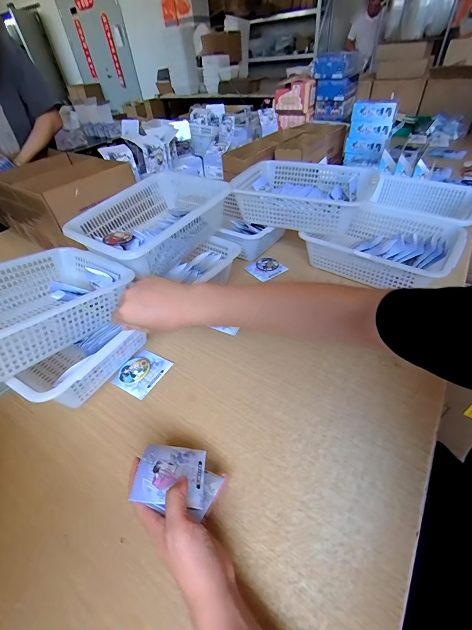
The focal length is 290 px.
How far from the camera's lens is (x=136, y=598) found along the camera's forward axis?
34.0cm

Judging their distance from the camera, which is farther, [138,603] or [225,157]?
[225,157]

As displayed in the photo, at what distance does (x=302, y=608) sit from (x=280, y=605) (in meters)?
0.024

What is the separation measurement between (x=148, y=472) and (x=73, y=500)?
15.5cm

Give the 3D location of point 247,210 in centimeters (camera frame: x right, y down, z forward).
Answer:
(3.0, -26.3, 72.3)

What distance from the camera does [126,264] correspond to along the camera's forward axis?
1.907 feet

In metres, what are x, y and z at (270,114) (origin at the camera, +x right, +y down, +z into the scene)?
(0.204, -1.182, 1.698)

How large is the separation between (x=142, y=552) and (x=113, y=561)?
36 millimetres

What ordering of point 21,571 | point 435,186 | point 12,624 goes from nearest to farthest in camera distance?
point 12,624 < point 21,571 < point 435,186

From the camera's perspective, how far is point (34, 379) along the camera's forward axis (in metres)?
0.562

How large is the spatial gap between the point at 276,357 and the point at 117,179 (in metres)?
0.698

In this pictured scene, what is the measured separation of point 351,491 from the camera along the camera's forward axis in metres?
0.404

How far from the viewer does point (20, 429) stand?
19.82 inches

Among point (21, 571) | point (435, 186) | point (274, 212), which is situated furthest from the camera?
point (435, 186)

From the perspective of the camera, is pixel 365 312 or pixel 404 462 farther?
pixel 404 462

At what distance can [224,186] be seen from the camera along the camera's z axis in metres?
0.704

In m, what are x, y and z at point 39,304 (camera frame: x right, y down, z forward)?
(-0.422, -0.022, 0.618)

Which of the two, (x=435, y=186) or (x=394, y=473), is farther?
(x=435, y=186)

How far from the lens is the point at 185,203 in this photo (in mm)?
788

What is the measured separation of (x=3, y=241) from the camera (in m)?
1.019

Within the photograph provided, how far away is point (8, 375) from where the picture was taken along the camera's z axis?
0.442 metres

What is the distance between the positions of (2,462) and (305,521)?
1.581ft

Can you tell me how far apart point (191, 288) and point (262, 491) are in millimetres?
307
